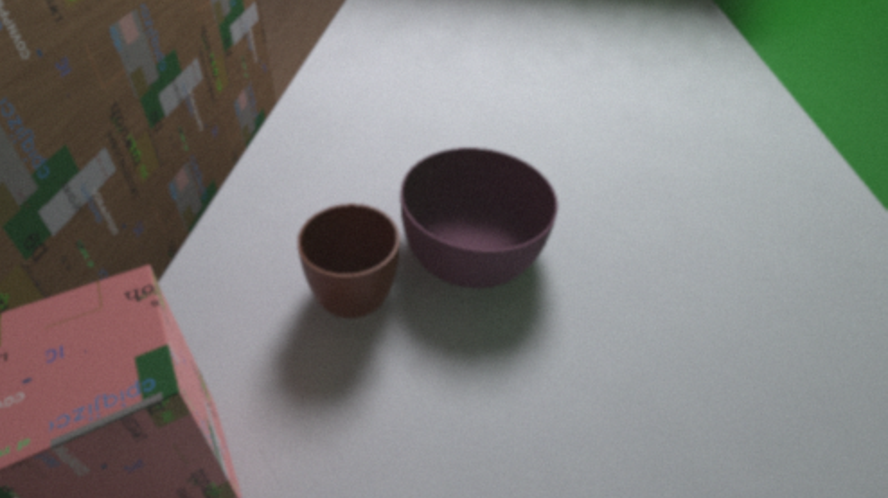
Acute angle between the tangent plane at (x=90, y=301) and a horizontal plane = 0°
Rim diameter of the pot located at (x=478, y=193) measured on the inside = 0.14 m
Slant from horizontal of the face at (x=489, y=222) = 0°
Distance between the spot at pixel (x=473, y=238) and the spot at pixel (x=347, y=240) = 0.13 m
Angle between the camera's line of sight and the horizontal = 47°
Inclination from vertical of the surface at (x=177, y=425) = 0°
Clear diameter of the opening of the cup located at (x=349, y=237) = 0.08 m
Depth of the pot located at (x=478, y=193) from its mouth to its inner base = 0.06 m
